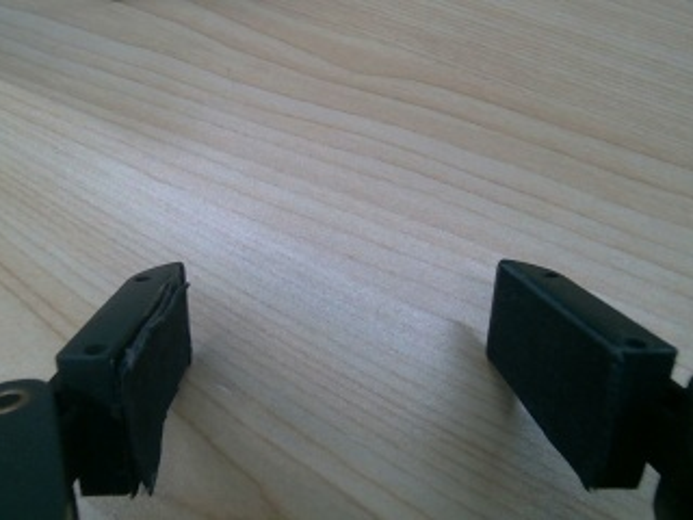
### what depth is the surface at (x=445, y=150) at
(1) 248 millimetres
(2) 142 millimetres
2

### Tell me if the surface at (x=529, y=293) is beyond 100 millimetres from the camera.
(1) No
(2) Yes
1

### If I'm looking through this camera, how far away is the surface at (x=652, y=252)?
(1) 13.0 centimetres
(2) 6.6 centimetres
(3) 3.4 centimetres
1

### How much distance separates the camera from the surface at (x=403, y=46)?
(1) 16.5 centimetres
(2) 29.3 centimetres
1

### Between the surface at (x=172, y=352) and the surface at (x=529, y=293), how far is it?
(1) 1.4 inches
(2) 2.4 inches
2

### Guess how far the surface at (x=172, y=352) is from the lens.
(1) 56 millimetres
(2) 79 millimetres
2

